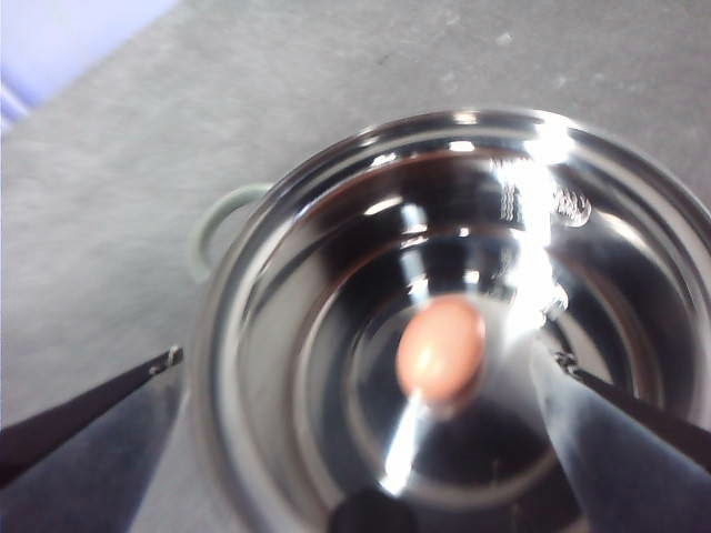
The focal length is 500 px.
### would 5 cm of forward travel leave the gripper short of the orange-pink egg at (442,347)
yes

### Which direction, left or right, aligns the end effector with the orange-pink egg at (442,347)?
Right, that's it.

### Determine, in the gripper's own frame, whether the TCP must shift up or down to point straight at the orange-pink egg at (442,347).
It's down in the gripper's frame.

